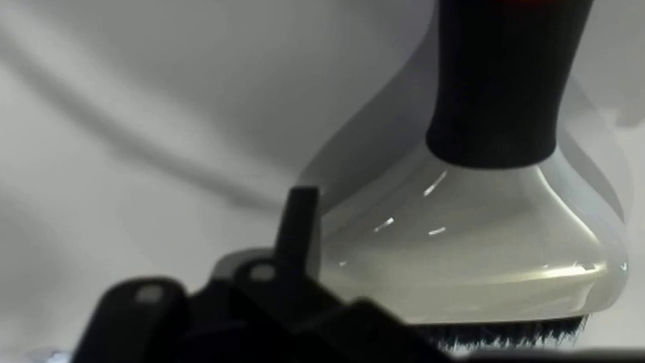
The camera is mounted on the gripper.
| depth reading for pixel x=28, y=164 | 22.6 centimeters |
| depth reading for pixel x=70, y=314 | 34.0 centimeters |
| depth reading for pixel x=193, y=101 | 19.5 centimeters |
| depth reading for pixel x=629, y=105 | 19.1 centimeters |
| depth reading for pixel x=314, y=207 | 14.3 centimeters |
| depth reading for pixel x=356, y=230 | 21.2 centimeters |
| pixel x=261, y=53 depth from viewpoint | 17.7 centimeters |
